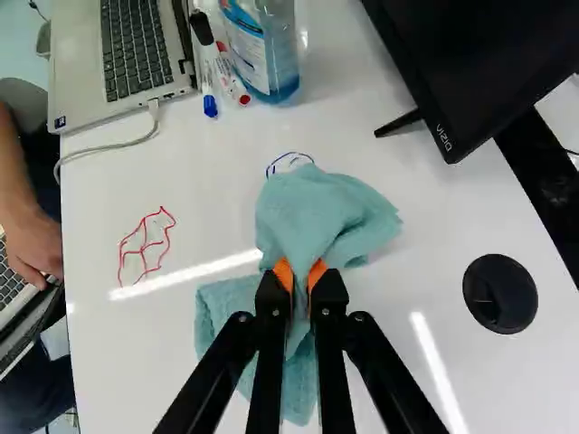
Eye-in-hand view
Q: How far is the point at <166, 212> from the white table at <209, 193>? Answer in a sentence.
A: The actual distance between the point at <166, 212> and the white table at <209, 193> is close to 60 mm.
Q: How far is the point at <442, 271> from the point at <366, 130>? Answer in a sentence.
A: The actual distance between the point at <442, 271> and the point at <366, 130> is close to 210 mm.
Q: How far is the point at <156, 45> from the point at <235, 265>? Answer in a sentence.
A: The actual distance between the point at <156, 45> and the point at <235, 265> is close to 374 mm.
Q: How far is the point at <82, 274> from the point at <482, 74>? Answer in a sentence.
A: The actual distance between the point at <82, 274> and the point at <482, 74> is close to 479 mm.
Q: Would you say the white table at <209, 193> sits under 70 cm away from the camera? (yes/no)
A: Yes
